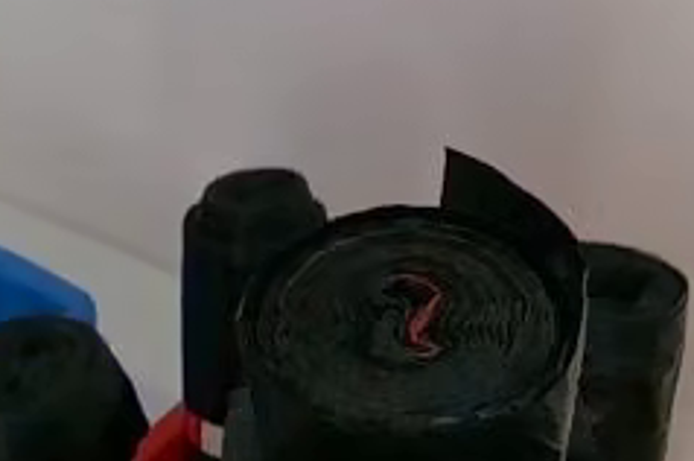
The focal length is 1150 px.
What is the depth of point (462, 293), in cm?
14.2
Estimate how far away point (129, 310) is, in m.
0.547
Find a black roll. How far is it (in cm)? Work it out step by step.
Pixel: (412, 342)
Edges: (257, 421), (574, 396)
Size in the image = sqrt((574 - 257)^2 + (421 - 396)^2) = 318 px
True size ≈ 3.8 cm
Distance = focal length * true size / size in the image = 1150 * 3.8 / 318 = 13.7 cm
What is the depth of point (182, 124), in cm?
54.8
